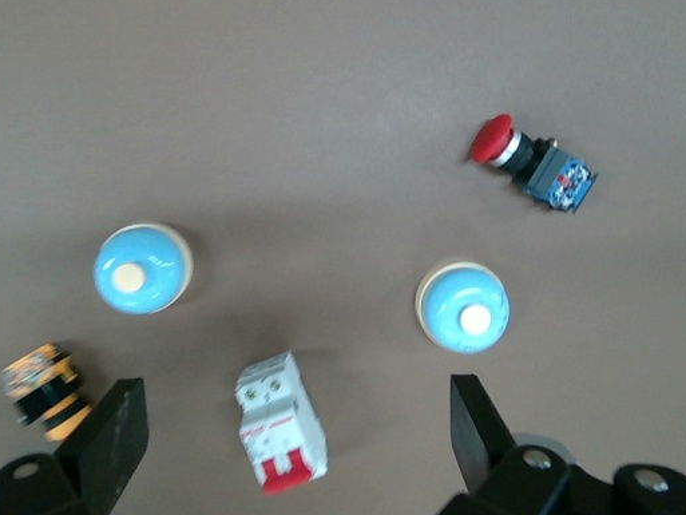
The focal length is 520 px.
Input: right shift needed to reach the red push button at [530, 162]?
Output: yes
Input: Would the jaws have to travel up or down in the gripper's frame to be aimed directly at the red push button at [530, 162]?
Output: It's up in the gripper's frame.
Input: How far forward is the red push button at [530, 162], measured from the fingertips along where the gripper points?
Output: Roughly 192 mm ahead of the tips.
